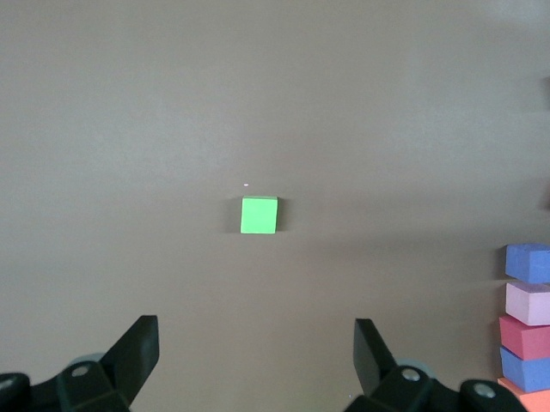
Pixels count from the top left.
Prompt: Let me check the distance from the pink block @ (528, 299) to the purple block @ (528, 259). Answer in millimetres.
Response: 76 mm

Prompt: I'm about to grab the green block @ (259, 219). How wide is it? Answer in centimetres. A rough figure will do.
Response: 6 cm

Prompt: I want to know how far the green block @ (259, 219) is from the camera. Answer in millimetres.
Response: 570 mm

